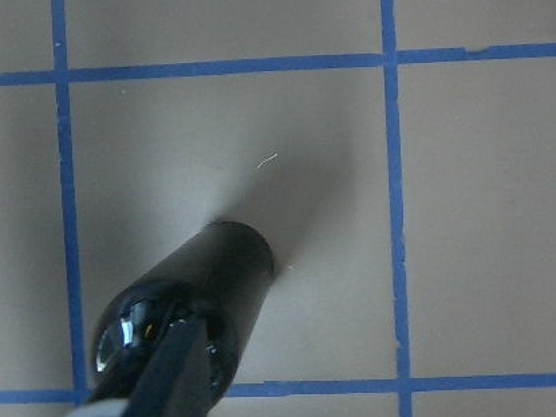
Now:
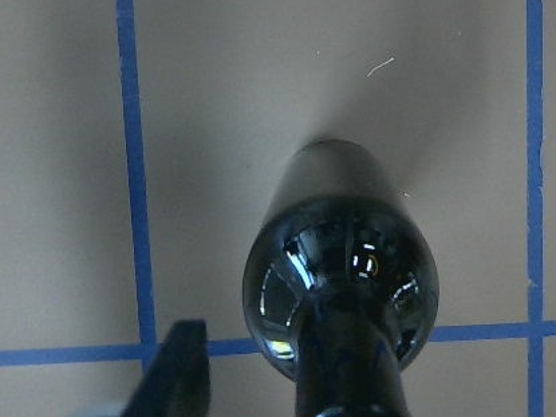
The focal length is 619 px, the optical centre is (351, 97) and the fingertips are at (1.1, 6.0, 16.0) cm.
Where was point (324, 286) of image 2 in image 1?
[137, 344]
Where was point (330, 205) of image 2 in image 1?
[167, 286]
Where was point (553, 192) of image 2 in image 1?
[415, 266]
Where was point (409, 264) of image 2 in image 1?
[212, 334]
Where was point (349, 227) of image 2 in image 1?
[171, 304]
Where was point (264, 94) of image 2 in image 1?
[174, 184]
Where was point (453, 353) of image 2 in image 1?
[331, 405]
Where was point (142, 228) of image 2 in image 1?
[76, 292]
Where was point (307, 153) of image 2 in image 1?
[201, 233]
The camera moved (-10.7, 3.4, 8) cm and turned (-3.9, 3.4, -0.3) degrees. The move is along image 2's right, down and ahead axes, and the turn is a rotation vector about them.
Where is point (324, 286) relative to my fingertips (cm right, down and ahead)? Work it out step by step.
Match in image 1: (137, 344)
Lens distortion: small
With the camera's turn undone = (137, 344) rotated by (3.9, -3.4, 0.3) degrees = (100, 300)
Disparity in x = 100 - 324 = -224 px
Pixels from centre = 100 - 351 = -251 px
Depth = (focal length * move right - pixels from centre * move ahead) / disparity = (619 * (-10.7) - (-251) * 8) / (-224) = (-6623.3 - (-2008)) / (-224) = -4615.3 / (-224) = 20.6 cm
Right of the camera = (x - centre x) * depth / focal length = (324 - 351) * 20.6 / 619 = -0.9 cm
Down from the camera = (y - centre y) * depth / focal length = (286 - 97) * 20.6 / 619 = 6.3 cm
Offset = (right, down, depth) - fingertips = (-0.9, 6.3, 20.6) - (1.1, 6.0, 16.0) = (-2.0, 0.3, 4.6) cm
Between the fingers? no
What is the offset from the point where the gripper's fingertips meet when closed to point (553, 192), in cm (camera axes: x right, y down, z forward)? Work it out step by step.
Match in image 1: (415, 266)
Lens distortion: small
With the camera's turn undone = (415, 266) rotated by (3.9, -3.4, 0.3) degrees = (377, 221)
Disparity in x = 377 - 553 = -176 px
Pixels from centre = 377 - 351 = 26 px
Depth = (focal length * move right - pixels from centre * move ahead) / disparity = (619 * (-10.7) - 26 * 8) / (-176) = (-6623.3 - 208) / (-176) = -6831.3 / (-176) = 38.8 cm
Right of the camera = (x - centre x) * depth / focal length = (553 - 351) * 38.8 / 619 = 12.7 cm
Down from the camera = (y - centre y) * depth / focal length = (192 - 97) * 38.8 / 619 = 6.0 cm
Offset = (right, down, depth) - fingertips = (12.7, 6.0, 38.8) - (1.1, 6.0, 16.0) = (11.6, 0.0, 22.8) cm
Between the fingers? no
